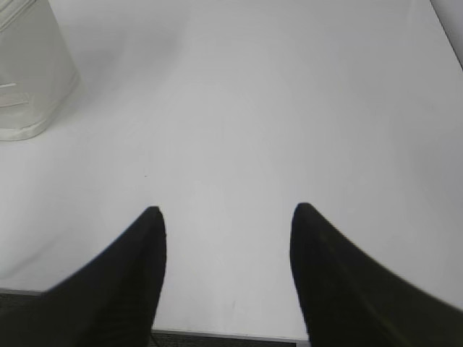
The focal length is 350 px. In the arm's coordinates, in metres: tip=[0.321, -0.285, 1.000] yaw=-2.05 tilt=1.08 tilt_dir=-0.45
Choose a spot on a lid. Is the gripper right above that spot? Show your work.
Lid: pixel (7, 16)
Where the gripper would land: below the picture
Error right in the picture ≈ -0.203 m
Error up in the picture ≈ 0.257 m
Picture right, in the arm's axes = (cos(yaw), sin(yaw)) = (cos(-2.05), sin(-2.05)) = (-0.461, -0.887)
Picture up, in the arm's axes = (-sin(yaw), cos(yaw)) = (0.887, -0.461)
Move = error right * picture right + error up * picture up = -0.203 * (-0.461, -0.887) + 0.257 * (0.887, -0.461) = (0.322, 0.062) m
New position = tip + move = (0.321, -0.285) + (0.322, 0.062) = (0.643, -0.223) m
Distance to move = sqrt(0.322^2 + 0.062^2) = 0.328 m
Lined up (within 0.02 m)? 0.328 >= 0.02, so no
